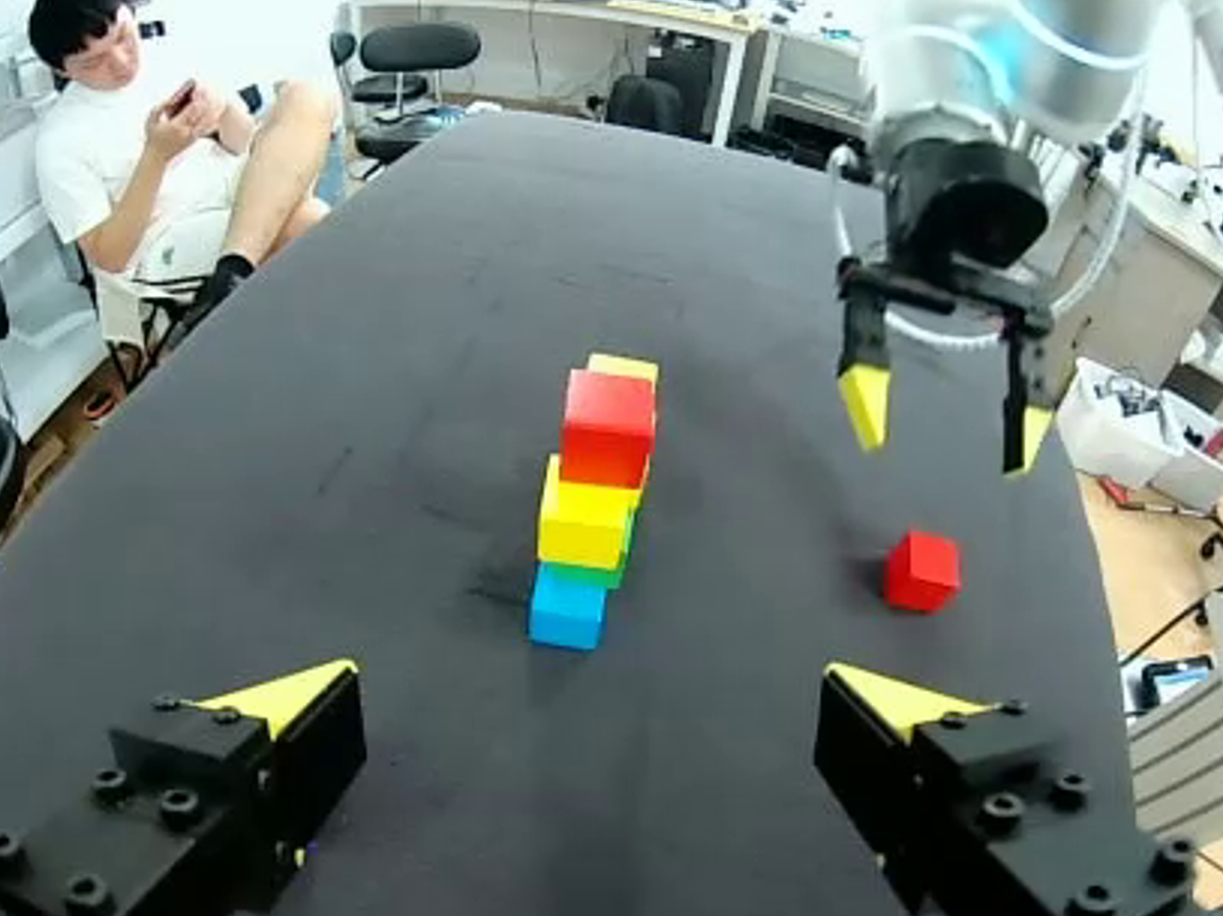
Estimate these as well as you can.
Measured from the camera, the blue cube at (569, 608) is 10.2 inches away.
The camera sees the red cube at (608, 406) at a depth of 8.6 inches.
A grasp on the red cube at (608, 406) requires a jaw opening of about 1.2 inches.
